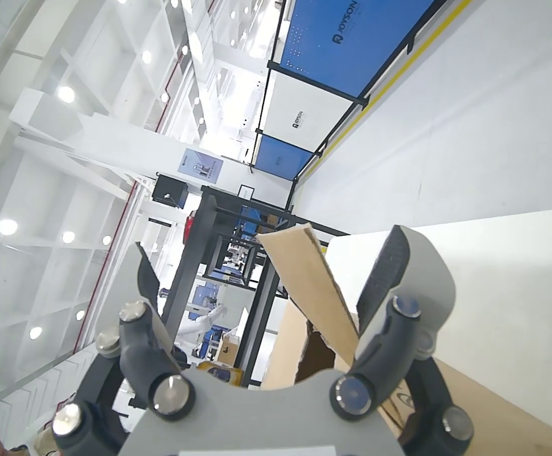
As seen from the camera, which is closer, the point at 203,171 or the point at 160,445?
the point at 160,445

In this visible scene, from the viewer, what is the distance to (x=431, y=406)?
6.9cm

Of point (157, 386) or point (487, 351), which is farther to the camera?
point (487, 351)

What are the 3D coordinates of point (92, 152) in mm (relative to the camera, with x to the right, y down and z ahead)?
(-2728, -1082, 3449)

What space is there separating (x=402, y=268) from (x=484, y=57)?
169.1 centimetres

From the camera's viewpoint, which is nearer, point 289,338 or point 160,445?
point 160,445

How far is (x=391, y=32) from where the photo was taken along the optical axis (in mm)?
1772

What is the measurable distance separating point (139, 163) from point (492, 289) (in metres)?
4.101

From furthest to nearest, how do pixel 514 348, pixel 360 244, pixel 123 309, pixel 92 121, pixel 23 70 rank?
pixel 92 121
pixel 23 70
pixel 360 244
pixel 514 348
pixel 123 309

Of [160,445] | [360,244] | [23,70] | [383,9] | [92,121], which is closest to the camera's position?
[160,445]

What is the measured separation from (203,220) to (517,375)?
87.7cm

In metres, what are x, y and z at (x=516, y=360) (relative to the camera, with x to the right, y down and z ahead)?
(0.216, 0.120, 0.208)

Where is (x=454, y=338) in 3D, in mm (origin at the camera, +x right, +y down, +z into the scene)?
(203, 128, 274)

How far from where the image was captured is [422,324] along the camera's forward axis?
0.076 metres

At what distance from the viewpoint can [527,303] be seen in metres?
0.214

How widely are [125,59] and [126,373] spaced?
17.158ft

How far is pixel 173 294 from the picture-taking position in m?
0.801

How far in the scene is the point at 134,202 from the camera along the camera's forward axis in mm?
4882

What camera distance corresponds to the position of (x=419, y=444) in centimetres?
6.3

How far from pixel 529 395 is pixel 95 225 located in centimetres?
563.0

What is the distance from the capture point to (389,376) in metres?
0.061

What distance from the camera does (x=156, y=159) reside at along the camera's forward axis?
11.622 feet

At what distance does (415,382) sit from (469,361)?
0.252m
